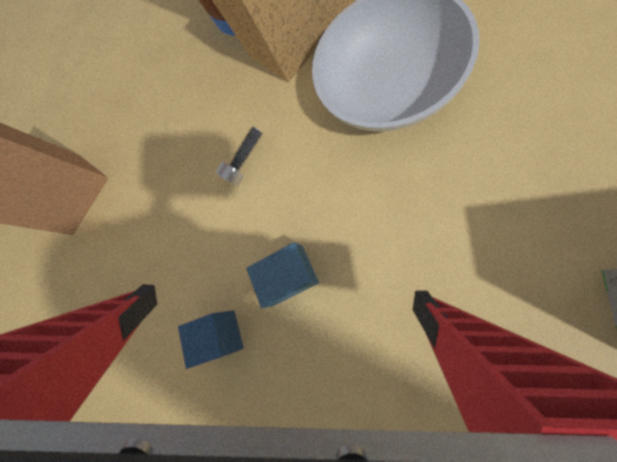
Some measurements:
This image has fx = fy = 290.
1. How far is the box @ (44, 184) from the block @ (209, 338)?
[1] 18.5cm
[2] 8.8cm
1
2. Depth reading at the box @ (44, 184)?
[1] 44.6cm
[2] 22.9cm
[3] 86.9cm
2
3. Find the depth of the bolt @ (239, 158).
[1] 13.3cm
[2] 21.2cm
2
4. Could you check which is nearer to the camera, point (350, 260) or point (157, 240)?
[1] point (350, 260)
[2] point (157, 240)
1
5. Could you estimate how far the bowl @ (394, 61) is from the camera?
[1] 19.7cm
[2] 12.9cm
1
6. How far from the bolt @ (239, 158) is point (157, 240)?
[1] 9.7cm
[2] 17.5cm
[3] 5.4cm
1
